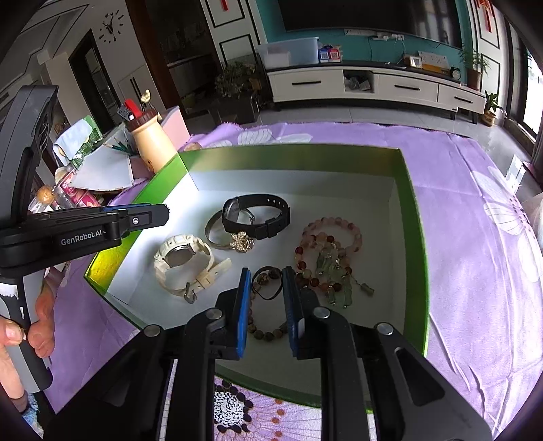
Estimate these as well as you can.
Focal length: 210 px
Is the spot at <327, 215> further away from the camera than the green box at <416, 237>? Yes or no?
Yes
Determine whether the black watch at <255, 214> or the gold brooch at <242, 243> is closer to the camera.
The gold brooch
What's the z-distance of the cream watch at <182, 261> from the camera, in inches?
8 in
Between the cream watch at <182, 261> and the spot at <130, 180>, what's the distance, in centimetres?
26 cm
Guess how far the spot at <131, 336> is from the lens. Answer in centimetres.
17 cm
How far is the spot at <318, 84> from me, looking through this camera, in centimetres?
136 cm
